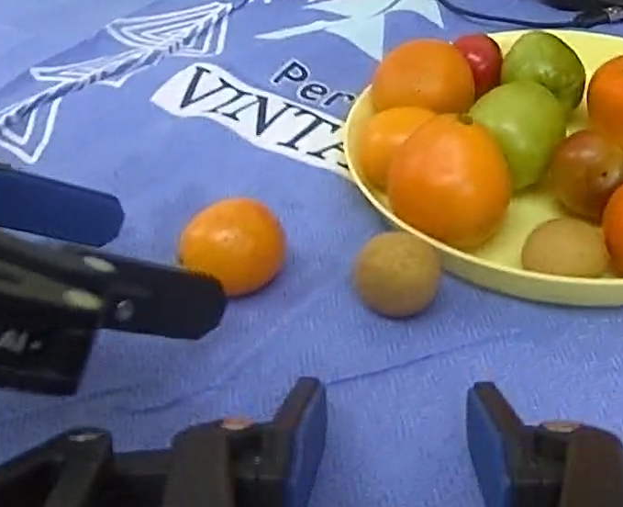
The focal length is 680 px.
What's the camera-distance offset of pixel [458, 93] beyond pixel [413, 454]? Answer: approx. 9.9 centimetres
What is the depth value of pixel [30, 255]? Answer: approx. 12.8 centimetres
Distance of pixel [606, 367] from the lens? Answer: approx. 18.2 centimetres
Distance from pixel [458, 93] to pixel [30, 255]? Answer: approx. 19.2 centimetres
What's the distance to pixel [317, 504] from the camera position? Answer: approx. 15.8 centimetres
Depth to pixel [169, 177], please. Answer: approx. 27.6 centimetres
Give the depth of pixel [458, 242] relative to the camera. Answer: approx. 21.9 centimetres
